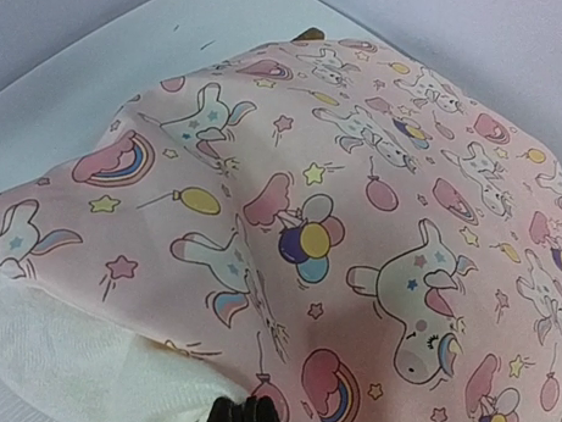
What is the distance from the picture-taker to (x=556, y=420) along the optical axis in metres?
0.17

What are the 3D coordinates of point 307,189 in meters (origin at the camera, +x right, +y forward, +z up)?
(0.012, 0.185, 0.009)

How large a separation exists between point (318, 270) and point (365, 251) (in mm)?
22

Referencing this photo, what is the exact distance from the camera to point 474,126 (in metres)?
0.29

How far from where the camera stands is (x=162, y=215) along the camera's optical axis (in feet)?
0.43

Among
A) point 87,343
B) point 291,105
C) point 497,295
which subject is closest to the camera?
point 87,343

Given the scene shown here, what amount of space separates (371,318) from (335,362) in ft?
0.08

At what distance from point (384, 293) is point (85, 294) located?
11.2cm

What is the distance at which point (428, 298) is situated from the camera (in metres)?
0.16

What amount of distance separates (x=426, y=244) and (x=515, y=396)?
0.279 ft

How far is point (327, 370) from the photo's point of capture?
0.466 ft

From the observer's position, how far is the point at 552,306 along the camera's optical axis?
7.88 inches

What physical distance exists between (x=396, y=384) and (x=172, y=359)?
3.51 inches

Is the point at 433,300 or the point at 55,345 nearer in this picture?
the point at 55,345

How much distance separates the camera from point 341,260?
169 mm

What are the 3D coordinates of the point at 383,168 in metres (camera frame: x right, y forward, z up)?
(0.050, 0.201, 0.020)

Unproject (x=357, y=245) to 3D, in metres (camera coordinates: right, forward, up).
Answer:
(0.032, 0.173, -0.014)

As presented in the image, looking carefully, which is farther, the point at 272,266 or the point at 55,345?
the point at 272,266

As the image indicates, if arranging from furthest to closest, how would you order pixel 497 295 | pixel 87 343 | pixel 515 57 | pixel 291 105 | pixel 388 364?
pixel 515 57 → pixel 291 105 → pixel 497 295 → pixel 388 364 → pixel 87 343

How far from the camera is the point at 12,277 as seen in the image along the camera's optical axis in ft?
0.35

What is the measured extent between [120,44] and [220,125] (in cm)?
41.2

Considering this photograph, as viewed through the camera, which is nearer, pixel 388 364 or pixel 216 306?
pixel 216 306

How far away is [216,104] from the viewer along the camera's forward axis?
0.21m
